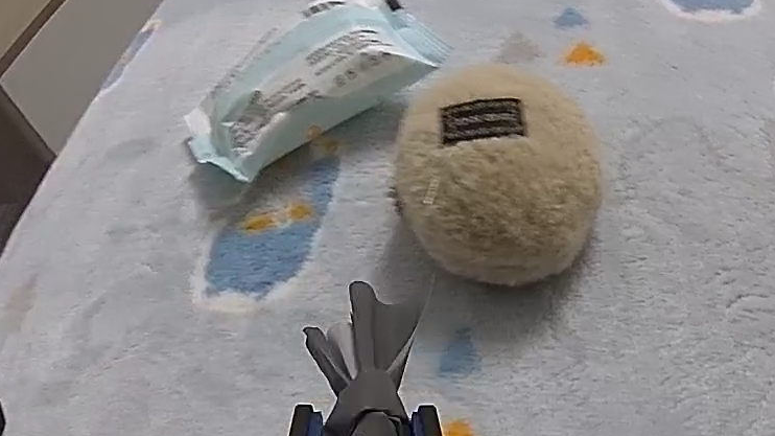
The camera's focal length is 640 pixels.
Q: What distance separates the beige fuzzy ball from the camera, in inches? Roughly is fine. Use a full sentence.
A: Relative to the camera, the beige fuzzy ball sits at a depth of 7 inches.
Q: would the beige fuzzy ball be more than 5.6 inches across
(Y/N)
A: N
